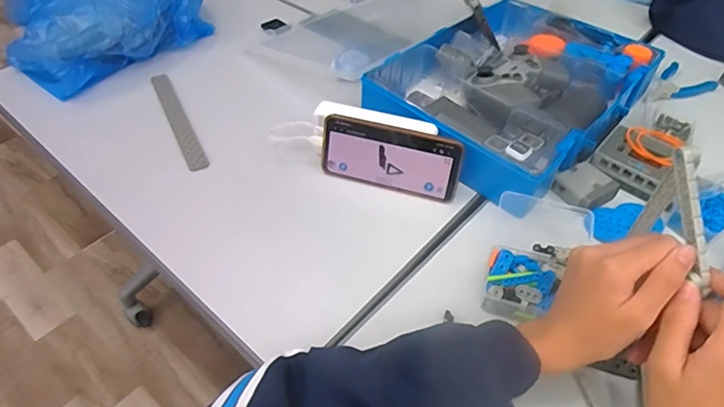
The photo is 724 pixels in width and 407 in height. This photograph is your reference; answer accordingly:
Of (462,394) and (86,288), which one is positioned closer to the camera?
(462,394)

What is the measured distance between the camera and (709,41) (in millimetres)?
802

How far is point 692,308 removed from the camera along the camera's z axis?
32.3 cm

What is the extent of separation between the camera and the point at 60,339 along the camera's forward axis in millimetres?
1069

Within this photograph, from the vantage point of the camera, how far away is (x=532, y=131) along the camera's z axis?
54.9 cm

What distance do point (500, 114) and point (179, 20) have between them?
1.718 ft

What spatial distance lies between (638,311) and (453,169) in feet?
0.813

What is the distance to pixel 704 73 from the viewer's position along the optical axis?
2.456ft

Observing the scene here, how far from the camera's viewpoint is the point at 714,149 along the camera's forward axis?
2.093 feet

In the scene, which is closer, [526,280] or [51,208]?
[526,280]

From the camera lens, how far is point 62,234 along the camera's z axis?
1245 mm

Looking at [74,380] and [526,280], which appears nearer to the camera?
[526,280]

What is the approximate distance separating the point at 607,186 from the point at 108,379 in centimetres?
102.9

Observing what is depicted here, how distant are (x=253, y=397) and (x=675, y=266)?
318 millimetres

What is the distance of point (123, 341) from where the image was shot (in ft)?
3.503

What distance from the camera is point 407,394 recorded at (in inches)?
13.40

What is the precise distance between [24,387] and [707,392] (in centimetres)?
117.3

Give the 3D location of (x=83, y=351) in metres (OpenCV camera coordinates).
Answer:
(-0.609, 0.324, 1.061)

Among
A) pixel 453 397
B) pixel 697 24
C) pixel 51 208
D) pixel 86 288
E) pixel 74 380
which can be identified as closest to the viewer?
pixel 453 397

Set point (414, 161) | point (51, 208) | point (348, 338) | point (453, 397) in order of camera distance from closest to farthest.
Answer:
point (453, 397) < point (348, 338) < point (414, 161) < point (51, 208)

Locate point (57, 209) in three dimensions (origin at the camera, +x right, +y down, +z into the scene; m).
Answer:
(-0.824, 0.014, 1.299)

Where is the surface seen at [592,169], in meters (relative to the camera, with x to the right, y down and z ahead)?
(0.273, -0.041, 0.566)

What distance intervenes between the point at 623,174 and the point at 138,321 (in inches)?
39.30
